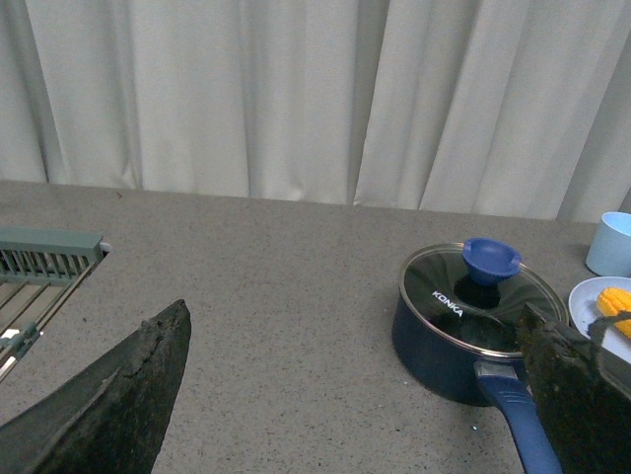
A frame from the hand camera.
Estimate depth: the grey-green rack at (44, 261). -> 0.613 meters
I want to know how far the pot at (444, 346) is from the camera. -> 0.368 meters
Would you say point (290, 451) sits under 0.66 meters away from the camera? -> yes
